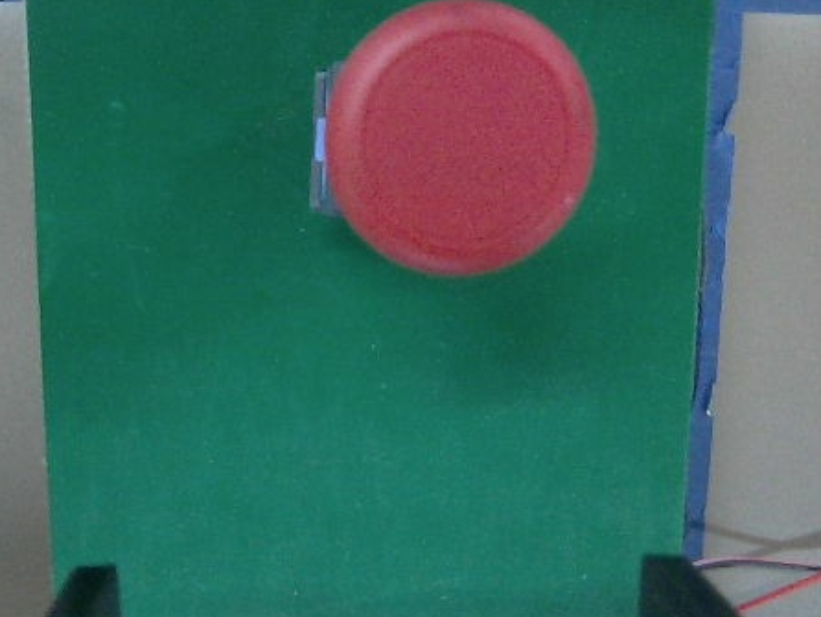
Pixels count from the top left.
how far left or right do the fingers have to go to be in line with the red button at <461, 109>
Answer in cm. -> Right by 1.5 centimeters
